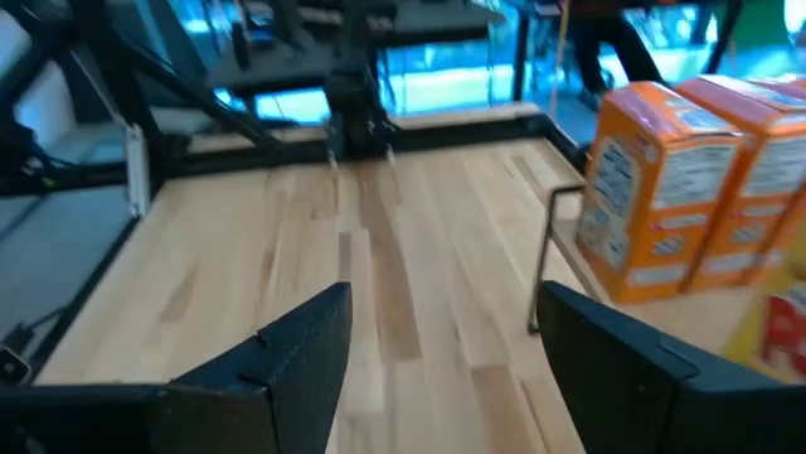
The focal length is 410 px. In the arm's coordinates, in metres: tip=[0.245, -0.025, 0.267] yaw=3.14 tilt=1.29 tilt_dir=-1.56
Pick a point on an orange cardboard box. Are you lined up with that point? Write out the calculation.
Orange cardboard box: at (664, 146)
Where the gripper would land if lowered vertically: below the image
Error right in the image ≈ 0.116 m
Error up in the image ≈ 0.111 m
Image right, in the arm's axes = (cos(yaw), sin(yaw)) = (cos(3.14), sin(3.14)) = (-1.000, 0.002)
Image up, in the arm's axes = (-sin(yaw), cos(yaw)) = (-0.002, -1.000)
Move = error right · image right + error up · image up = 0.116 · (-1.000, 0.002) + 0.111 · (-0.002, -1.000) = (-0.116, -0.111) m
Goal = tip + move = (0.245, -0.025) + (-0.116, -0.111) = (0.129, -0.136) m
Distance to move = √((-0.116)² + (-0.111)²) = 0.161 m
Lined up (within 0.02 m)? 0.161 ≥ 0.02, so no
